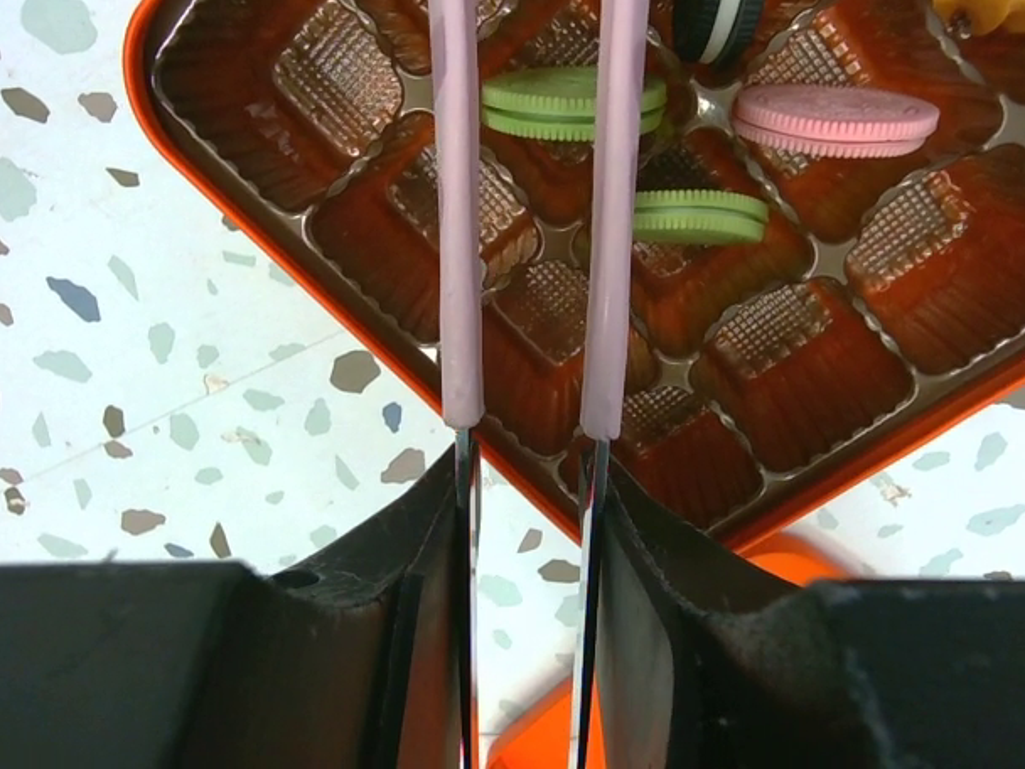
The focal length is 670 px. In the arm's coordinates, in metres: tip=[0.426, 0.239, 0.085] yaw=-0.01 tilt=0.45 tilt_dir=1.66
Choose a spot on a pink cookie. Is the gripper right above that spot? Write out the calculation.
Pink cookie: at (820, 120)
Where the gripper would land: (542, 344)
Error right in the picture ≈ 0.059 m
Error up in the picture ≈ 0.070 m
Picture right, in the arm's axes = (cos(yaw), sin(yaw)) = (cos(-0.01), sin(-0.01)) = (1.000, -0.010)
Picture up, in the arm's axes = (-sin(yaw), cos(yaw)) = (0.010, 1.000)
Move = error right · picture right + error up · picture up = 0.059 · (1.000, -0.010) + 0.070 · (0.010, 1.000) = (0.060, 0.069) m
Goal = tip + move = (0.426, 0.239) + (0.060, 0.069) = (0.486, 0.308) m
Distance to move = √(0.060² + 0.069²) = 0.091 m
Lined up (within 0.02 m)? 0.091 ≥ 0.02, so no
